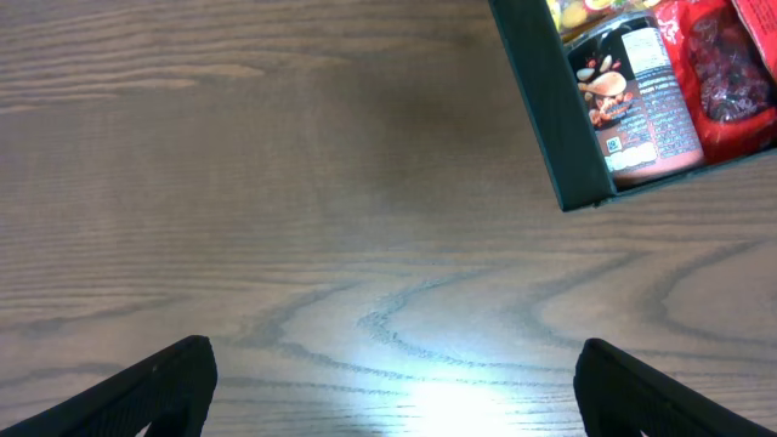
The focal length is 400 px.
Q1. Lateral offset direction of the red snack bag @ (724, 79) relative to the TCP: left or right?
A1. The lateral correction needed for the red snack bag @ (724, 79) is to the right.

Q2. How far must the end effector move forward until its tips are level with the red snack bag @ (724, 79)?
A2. Moving straight along its axis, the tool tip reaches the level of the red snack bag @ (724, 79) after 19.4 centimeters.

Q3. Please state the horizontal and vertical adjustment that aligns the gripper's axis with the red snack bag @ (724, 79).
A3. The alignment correction needed for the red snack bag @ (724, 79) in the tool frame is 21.4 centimeters to the right and 4.2 centimeters up.

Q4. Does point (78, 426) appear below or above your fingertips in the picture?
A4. In the picture, point (78, 426) is below the fingertips.

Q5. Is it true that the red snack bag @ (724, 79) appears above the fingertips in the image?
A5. Yes.

